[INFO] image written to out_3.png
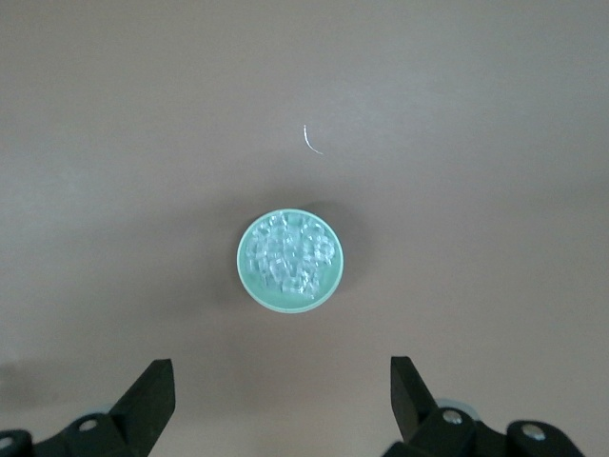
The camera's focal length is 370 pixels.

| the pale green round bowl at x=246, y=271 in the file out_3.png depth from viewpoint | 47.9 cm |
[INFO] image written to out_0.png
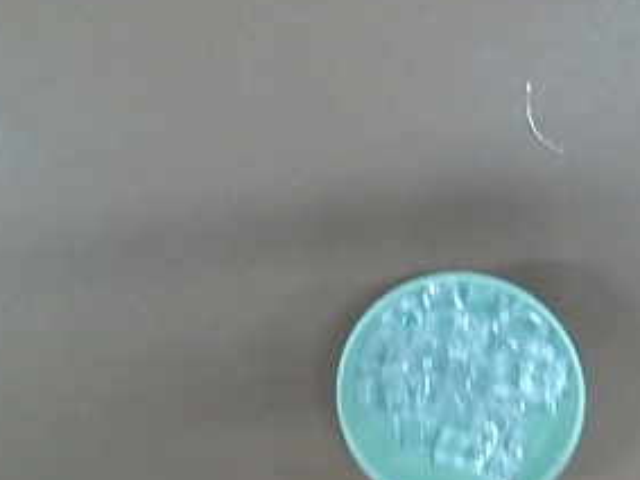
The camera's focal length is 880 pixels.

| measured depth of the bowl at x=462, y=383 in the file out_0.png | 48.0 cm |
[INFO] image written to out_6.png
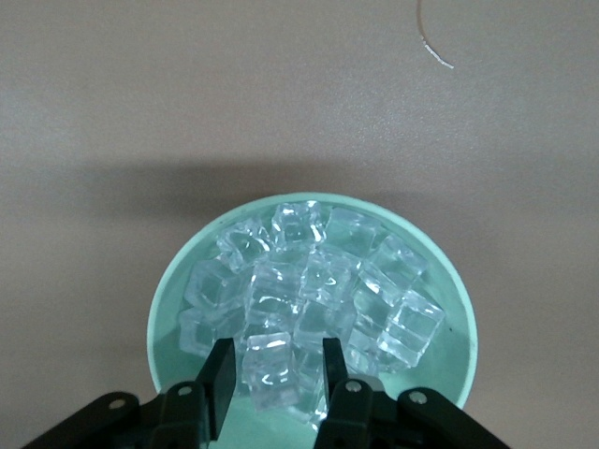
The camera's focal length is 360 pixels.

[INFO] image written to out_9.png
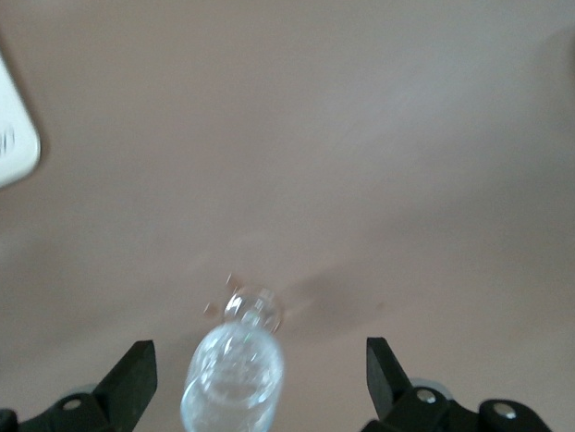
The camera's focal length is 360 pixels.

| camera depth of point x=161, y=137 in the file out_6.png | 18.5 cm |
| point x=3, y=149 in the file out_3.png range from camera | 49.5 cm |
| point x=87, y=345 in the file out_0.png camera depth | 57.3 cm |
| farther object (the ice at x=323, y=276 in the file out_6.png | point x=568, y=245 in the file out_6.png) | point x=568, y=245 in the file out_6.png |
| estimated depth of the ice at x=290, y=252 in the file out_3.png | 47.9 cm |
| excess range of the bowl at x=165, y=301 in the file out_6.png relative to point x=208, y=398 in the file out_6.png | 2.7 cm |
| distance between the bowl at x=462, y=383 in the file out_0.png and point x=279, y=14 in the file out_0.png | 23.6 cm |
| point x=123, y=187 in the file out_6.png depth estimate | 19.1 cm |
